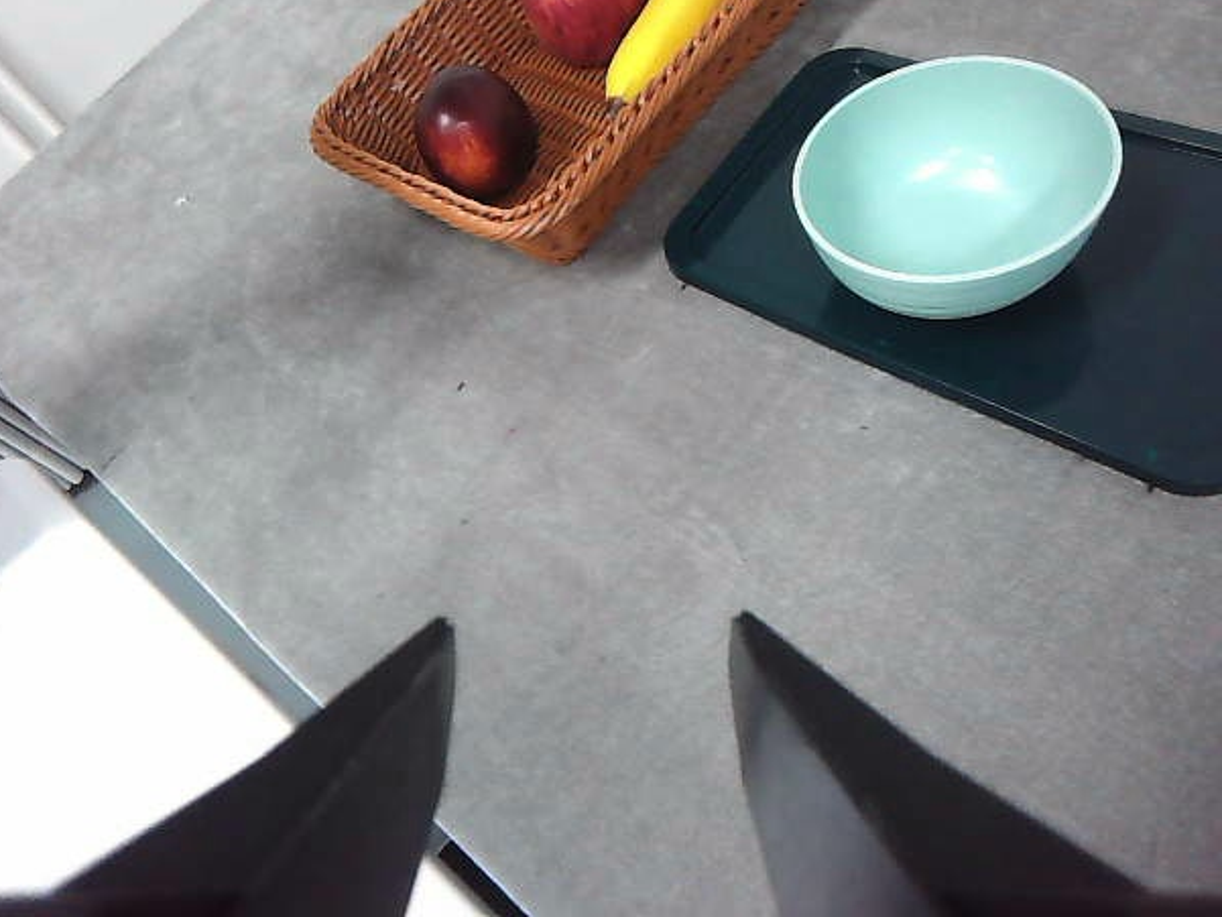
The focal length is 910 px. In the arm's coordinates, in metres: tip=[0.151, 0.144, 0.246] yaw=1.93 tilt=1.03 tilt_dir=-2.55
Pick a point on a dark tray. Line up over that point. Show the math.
Dark tray: pixel (1103, 362)
Going straight down, the gripper lands at: (831, 900)
Gap right in the image ~ 0.131 m
Gap up in the image ~ 0.181 m
Image right, in the arm's axes = (cos(yaw), sin(yaw)) = (cos(1.93), sin(1.93)) = (-0.352, 0.936)
Image up, in the arm's axes = (-sin(yaw), cos(yaw)) = (-0.936, -0.352)
Move = gap right * image right + gap up * image up = 0.131 * (-0.352, 0.936) + 0.181 * (-0.936, -0.352) = (-0.216, 0.059) m
Target = tip + move = (0.151, 0.144) + (-0.216, 0.059) = (-0.065, 0.203) m
Distance to move = sqrt((-0.216)**2 + 0.059**2) = 0.224 m
Lined up before moving (within 0.02 m)? 0.224 >= 0.02, so no
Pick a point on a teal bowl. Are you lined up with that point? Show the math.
Teal bowl: pixel (952, 184)
Going straight down, the gripper lands at: (831, 900)
Gap right in the image ~ 0.097 m
Gap up in the image ~ 0.280 m
Image right, in the arm's axes = (cos(yaw), sin(yaw)) = (cos(1.93), sin(1.93)) = (-0.352, 0.936)
Image up, in the arm's axes = (-sin(yaw), cos(yaw)) = (-0.936, -0.352)
Move = gap right * image right + gap up * image up = 0.097 * (-0.352, 0.936) + 0.280 * (-0.936, -0.352) = (-0.296, -0.008) m
Target = tip + move = (0.151, 0.144) + (-0.296, -0.008) = (-0.145, 0.136) m
Distance to move = sqrt((-0.296)**2 + (-0.008)**2) = 0.296 m
Lined up (within 0.02 m)? 0.296 >= 0.02, so no
